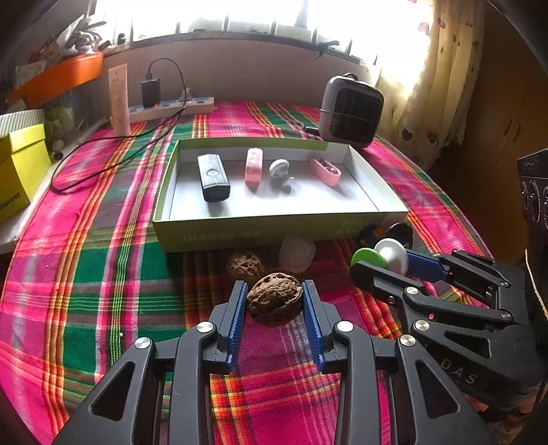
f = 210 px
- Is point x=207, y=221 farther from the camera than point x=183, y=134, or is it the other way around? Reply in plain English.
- Point x=183, y=134, it's more distant.
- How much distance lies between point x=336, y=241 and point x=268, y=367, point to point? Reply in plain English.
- The distance is about 12.7 cm.
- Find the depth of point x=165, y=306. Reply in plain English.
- It's roughly 12.9 cm from the lens.
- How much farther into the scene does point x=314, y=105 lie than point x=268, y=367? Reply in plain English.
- About 48.8 cm further away.
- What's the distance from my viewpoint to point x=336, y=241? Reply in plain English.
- About 19.4 cm from the camera.
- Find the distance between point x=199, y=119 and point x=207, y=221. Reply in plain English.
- Just about 32.7 cm.
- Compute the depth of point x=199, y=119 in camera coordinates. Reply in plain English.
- Estimated at 36.1 cm.
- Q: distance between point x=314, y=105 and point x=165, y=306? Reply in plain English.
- I'd say 70.2 cm.
